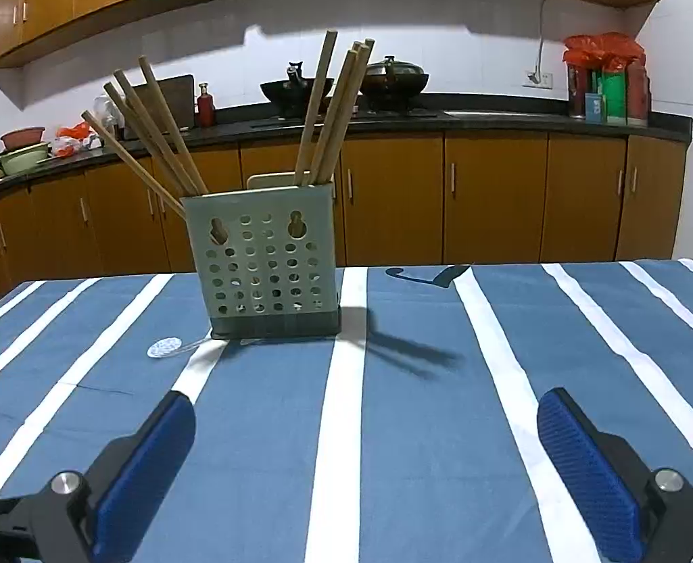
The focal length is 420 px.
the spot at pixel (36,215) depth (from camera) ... 160 cm
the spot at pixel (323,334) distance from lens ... 39 cm
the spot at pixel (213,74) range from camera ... 186 cm
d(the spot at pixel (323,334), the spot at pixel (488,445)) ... 19 cm
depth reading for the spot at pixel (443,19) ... 170 cm
